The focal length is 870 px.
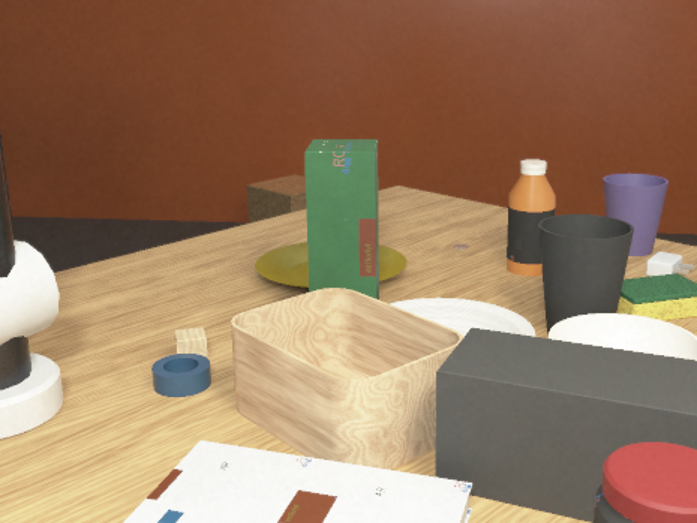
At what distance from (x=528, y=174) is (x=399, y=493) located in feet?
1.813

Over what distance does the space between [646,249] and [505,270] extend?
196 millimetres

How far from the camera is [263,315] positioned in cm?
76.5

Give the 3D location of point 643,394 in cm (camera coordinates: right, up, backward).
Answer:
(19.0, -8.6, -56.7)

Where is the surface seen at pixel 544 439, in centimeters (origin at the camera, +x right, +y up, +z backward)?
(13.1, -11.9, -58.8)

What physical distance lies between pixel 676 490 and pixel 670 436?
0.436ft

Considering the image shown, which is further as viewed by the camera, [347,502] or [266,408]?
[266,408]

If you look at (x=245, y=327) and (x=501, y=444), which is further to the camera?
(x=245, y=327)

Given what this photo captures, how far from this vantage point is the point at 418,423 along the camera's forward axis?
2.191 feet

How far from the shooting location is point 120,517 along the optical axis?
1.990 feet

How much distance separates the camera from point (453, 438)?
61.7 cm

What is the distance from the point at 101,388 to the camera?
0.796 m

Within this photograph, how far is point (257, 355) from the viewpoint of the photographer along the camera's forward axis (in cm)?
70.3

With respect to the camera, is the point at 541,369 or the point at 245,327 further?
the point at 245,327

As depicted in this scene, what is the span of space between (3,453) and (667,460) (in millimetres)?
499

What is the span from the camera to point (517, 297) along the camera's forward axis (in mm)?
1000

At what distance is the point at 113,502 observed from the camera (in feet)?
2.047

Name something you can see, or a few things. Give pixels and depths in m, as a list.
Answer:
- block (191, 340): 0.829 m
- cup (636, 206): 1.105 m
- charger (666, 264): 1.043 m
